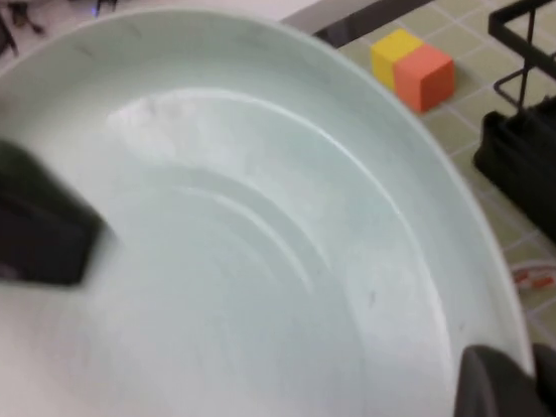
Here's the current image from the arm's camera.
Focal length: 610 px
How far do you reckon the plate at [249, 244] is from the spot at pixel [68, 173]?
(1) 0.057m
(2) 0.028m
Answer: 1
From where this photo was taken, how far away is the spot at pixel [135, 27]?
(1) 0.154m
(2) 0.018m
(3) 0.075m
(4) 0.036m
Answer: 1
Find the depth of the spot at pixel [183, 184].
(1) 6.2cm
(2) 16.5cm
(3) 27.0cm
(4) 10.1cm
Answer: 2
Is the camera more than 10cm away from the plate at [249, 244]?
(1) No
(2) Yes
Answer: 2
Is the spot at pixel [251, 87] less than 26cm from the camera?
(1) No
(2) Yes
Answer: 2
